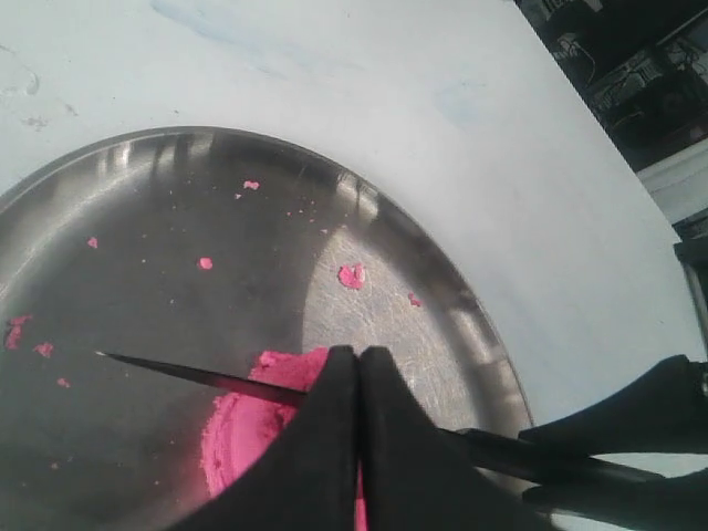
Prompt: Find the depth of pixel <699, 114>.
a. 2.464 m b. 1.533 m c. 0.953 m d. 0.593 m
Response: a

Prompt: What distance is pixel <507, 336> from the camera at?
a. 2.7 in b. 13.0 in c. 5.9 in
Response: b

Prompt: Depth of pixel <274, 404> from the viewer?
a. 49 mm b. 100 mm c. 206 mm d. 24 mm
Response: c

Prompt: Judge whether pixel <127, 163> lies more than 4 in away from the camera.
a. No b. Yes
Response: b

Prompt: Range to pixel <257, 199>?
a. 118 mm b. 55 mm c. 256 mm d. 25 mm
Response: c

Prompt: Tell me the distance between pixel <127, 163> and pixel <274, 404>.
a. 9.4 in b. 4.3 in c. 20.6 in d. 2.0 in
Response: b

